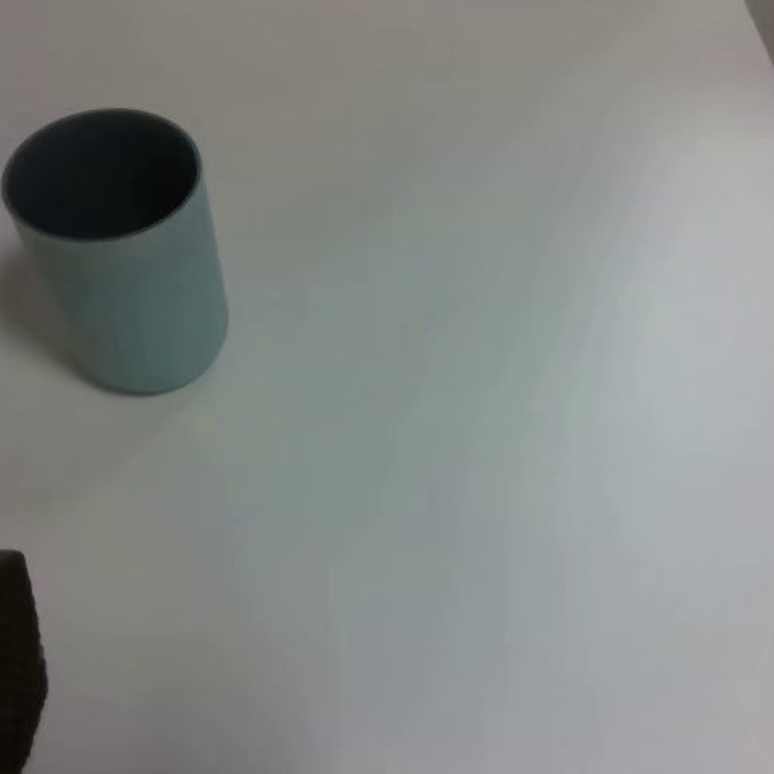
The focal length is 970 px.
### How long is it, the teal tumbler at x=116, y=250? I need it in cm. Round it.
11

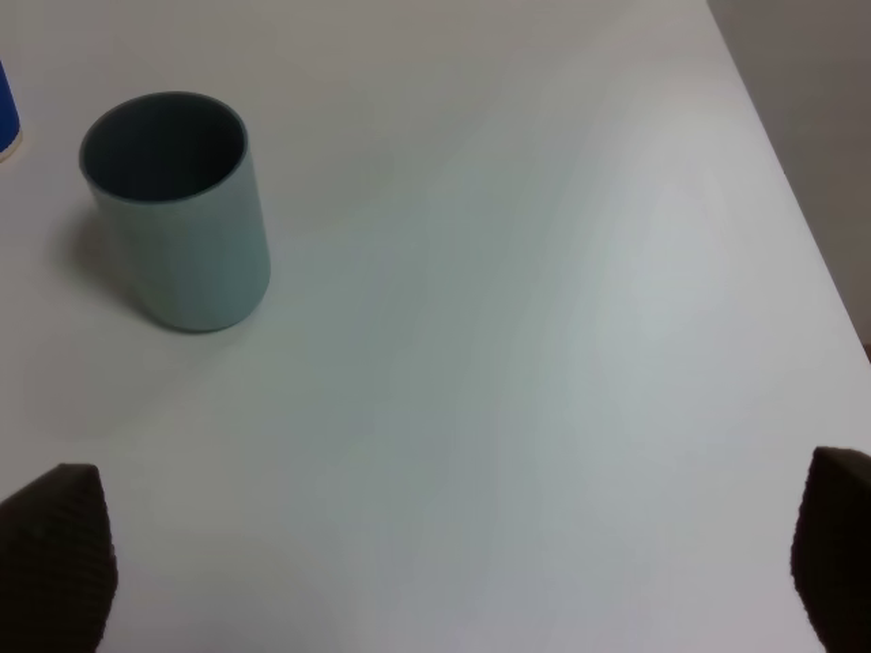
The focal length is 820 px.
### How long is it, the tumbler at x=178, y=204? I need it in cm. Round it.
11

